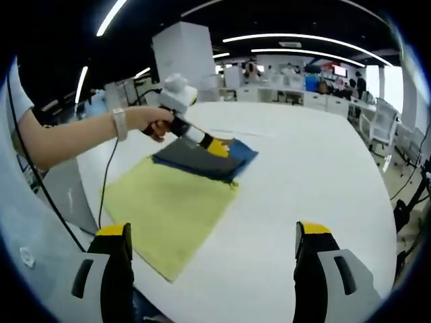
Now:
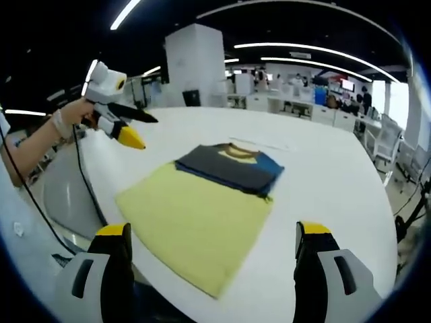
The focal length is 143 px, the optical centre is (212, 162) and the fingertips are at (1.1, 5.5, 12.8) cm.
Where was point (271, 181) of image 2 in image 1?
[239, 166]
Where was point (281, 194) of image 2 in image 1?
[250, 180]
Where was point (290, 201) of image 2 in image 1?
[259, 186]
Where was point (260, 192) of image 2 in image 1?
[227, 177]
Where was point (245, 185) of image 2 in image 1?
[212, 172]
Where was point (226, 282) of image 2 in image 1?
[181, 264]
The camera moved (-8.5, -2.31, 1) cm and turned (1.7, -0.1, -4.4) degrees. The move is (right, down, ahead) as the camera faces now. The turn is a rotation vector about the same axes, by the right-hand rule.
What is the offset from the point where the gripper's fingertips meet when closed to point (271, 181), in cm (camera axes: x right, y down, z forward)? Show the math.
In image 1: (239, 166)
Lens distortion: too large to triangulate
Depth ≈ 34.9 cm
Right of the camera ≈ 15.5 cm
Down from the camera ≈ 5.0 cm
From the fingertips = (right, down, depth) - fingertips = (15.5, 5.0, 34.9) - (1.1, 5.5, 12.8) = (14.4, -0.5, 22.1) cm
Between the fingers? no
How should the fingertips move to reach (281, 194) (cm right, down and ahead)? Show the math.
In image 1: (250, 180)
Lens distortion: too large to triangulate
Depth ≈ 31.7 cm
Right of the camera ≈ 16.9 cm
Down from the camera ≈ 8.0 cm
From the fingertips = (right, down, depth) - fingertips = (16.9, 8.0, 31.7) - (1.1, 5.5, 12.8) = (15.8, 2.5, 18.9) cm
Between the fingers? no
